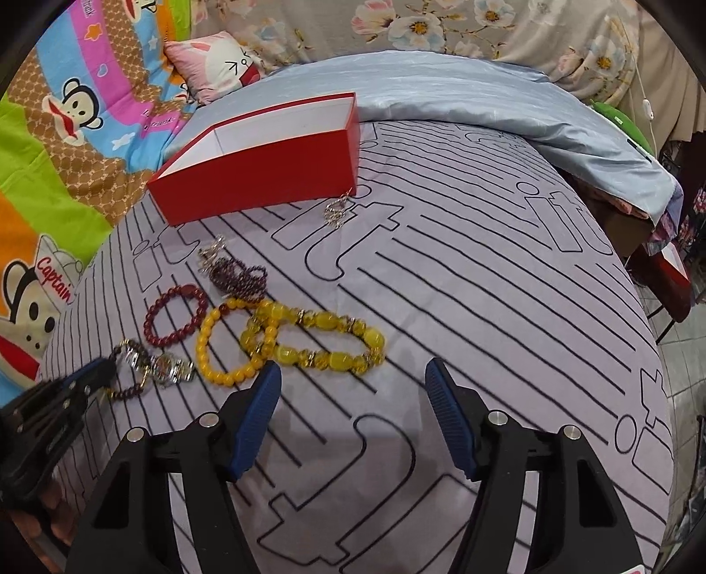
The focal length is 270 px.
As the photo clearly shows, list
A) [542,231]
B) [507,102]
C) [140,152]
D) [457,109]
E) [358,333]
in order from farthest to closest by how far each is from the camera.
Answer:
[140,152] → [507,102] → [457,109] → [542,231] → [358,333]

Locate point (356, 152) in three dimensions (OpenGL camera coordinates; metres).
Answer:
(0.002, 0.148, -0.254)

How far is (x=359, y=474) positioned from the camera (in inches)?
4.41

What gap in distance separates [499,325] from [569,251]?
0.106 meters

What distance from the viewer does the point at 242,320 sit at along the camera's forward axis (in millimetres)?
176

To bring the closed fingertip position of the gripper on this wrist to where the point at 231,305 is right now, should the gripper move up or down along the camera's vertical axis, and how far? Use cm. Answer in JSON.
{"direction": "up", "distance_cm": 3.1}

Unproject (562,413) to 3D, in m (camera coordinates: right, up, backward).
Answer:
(0.115, -0.064, -0.108)

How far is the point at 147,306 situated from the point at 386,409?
0.220m

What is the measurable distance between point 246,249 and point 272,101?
443mm

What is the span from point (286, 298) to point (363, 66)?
0.910 metres

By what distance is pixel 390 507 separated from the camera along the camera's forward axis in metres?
0.100

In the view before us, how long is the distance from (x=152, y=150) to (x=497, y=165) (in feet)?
2.076

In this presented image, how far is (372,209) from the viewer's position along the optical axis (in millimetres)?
225

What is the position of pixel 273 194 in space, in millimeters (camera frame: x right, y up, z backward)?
(-77, 97, -239)

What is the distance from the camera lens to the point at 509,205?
0.686 ft

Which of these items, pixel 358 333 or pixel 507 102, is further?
pixel 507 102

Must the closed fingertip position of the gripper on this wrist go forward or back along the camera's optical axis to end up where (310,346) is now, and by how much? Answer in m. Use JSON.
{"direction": "forward", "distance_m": 0.029}

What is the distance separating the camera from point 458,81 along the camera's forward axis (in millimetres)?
471

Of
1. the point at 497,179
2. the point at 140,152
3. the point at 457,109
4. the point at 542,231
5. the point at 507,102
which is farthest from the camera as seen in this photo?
the point at 140,152

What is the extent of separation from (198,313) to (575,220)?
339 mm

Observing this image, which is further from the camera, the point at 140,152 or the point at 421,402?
the point at 140,152

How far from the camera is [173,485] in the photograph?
0.350 feet

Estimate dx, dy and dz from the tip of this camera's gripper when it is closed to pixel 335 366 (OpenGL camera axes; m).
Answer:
(-0.011, -0.001, -0.016)

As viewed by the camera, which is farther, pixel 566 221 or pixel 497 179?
pixel 497 179

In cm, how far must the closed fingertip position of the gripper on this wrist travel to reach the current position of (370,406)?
2.2

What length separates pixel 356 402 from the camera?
0.135 m

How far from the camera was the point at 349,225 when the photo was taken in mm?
216
